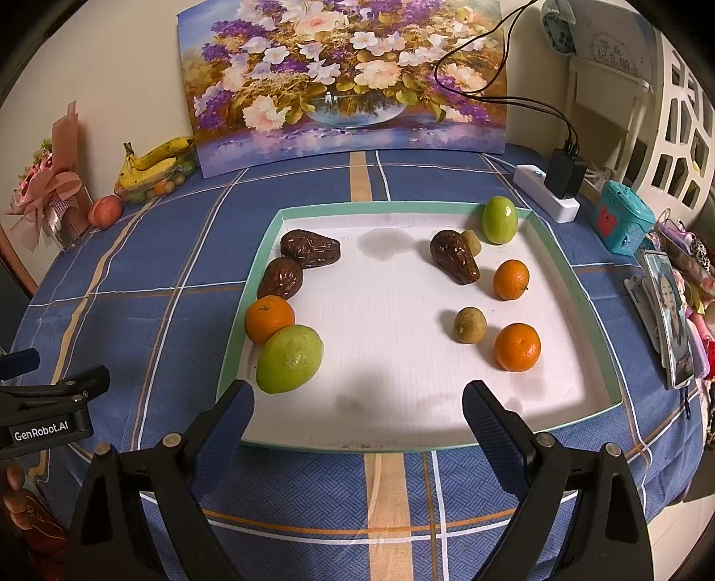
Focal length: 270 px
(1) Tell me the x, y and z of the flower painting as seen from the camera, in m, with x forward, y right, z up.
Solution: (0.330, -0.125, 0.380)
